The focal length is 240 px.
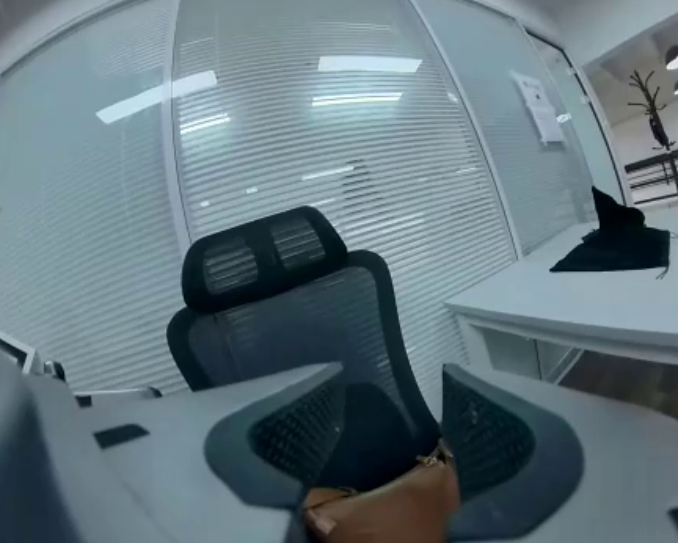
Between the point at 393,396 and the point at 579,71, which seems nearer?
the point at 393,396

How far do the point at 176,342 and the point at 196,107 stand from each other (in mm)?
652

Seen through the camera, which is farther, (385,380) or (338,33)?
(338,33)

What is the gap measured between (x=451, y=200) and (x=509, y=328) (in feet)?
1.56

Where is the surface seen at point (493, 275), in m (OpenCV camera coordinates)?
(0.561, 0.025, 0.755)

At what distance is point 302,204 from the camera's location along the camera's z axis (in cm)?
65.4

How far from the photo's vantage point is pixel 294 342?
0.53 m

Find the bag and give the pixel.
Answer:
(380, 520)

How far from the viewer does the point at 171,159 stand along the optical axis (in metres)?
0.58

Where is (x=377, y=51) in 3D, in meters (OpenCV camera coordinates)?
(0.113, -0.855, 0.692)

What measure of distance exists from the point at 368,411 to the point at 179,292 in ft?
1.80

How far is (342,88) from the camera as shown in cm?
67.0

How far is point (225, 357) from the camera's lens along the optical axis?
0.51 meters

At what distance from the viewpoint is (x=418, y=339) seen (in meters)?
0.71

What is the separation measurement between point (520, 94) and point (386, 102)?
2.946 ft

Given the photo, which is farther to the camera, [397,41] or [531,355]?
[531,355]

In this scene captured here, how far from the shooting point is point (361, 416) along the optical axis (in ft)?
1.59

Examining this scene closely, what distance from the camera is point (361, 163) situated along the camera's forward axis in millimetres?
684
